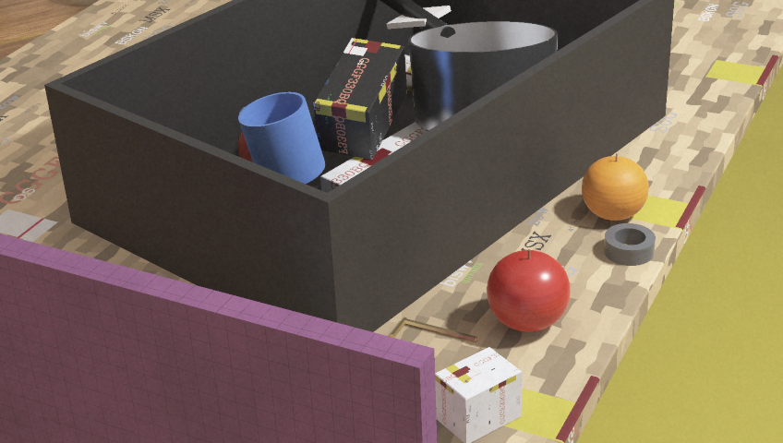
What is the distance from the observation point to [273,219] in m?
1.228

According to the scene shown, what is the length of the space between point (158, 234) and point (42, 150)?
1.079 feet

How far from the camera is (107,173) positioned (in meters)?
1.383

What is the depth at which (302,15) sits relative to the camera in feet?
5.409

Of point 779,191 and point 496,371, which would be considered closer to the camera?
point 496,371

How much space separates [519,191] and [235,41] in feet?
1.306

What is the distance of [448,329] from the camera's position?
4.186 feet

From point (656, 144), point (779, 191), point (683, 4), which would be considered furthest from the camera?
point (779, 191)

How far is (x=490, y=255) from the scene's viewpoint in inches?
54.78

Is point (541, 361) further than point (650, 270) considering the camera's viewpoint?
No

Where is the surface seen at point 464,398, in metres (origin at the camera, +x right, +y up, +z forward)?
(0.062, -0.148, 1.118)

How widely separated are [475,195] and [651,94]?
0.350 m

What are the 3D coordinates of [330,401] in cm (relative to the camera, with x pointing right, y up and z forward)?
(-3.7, -10.9, 80.8)

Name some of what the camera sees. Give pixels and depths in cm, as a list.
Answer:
- tile (417, 21): 162.4 cm
- mug (283, 137): 138.9 cm

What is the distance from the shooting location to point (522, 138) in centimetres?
138.8

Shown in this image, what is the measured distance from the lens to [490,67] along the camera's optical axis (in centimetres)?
145.2

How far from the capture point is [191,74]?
5.030 ft

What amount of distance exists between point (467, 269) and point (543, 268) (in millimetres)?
144
